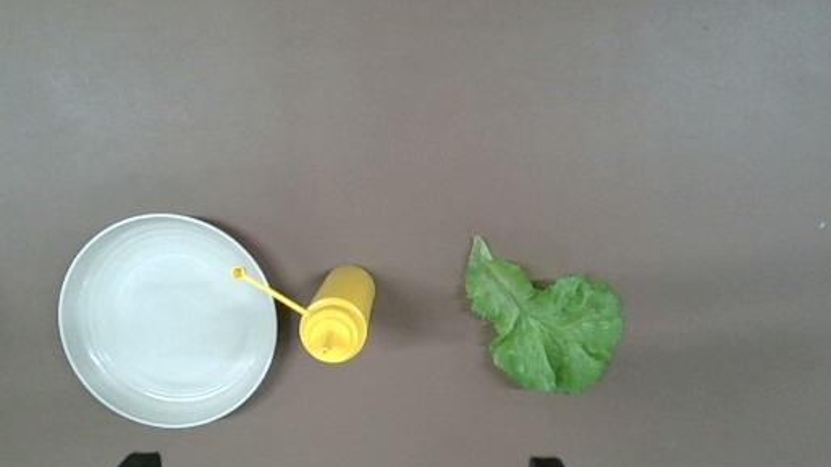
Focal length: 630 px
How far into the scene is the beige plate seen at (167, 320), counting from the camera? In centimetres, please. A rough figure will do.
58 centimetres
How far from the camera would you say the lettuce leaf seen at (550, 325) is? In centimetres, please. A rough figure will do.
56 centimetres
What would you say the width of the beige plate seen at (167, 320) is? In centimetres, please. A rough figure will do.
20 centimetres
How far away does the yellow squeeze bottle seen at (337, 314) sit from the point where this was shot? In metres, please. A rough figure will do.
0.43 metres
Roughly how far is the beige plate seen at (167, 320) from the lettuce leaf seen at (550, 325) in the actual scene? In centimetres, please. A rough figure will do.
35 centimetres
